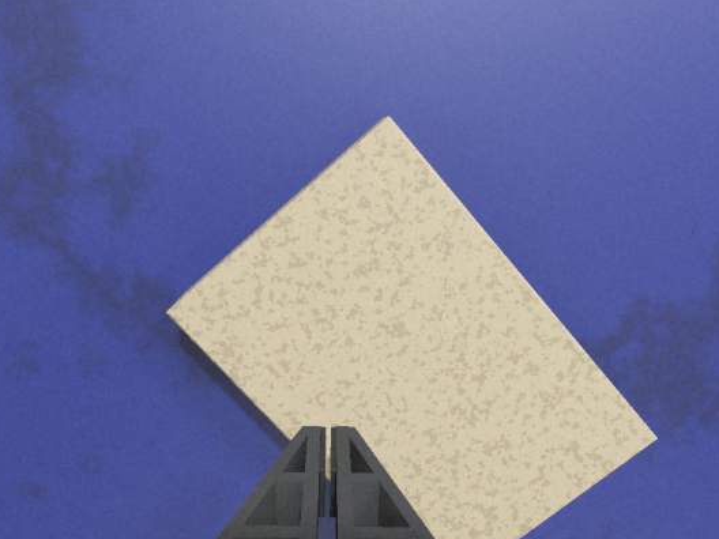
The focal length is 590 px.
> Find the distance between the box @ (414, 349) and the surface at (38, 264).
About 115 mm.
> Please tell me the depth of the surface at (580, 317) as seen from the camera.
About 186 mm.
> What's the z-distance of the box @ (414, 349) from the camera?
About 164 mm.
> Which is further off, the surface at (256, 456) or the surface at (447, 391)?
The surface at (256, 456).
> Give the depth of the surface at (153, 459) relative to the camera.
About 191 mm.
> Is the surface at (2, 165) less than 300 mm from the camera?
Yes.
